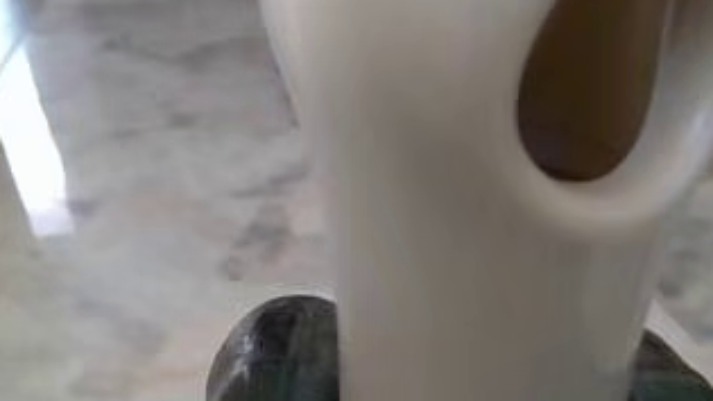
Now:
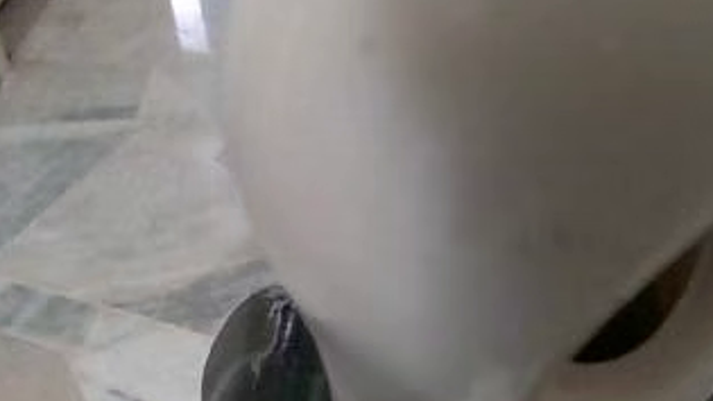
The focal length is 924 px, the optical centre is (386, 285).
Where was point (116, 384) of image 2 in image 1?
out of view
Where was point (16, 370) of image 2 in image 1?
out of view
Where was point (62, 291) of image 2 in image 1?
out of view
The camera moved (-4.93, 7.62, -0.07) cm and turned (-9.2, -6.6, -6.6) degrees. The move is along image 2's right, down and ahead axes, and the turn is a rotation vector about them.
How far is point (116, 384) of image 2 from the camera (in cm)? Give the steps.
Same point in image 1: out of view, so can't triangulate
Depth ~ 103.0 cm
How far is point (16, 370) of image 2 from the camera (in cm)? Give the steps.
Same point in image 1: out of view, so can't triangulate
Depth ~ 105.6 cm
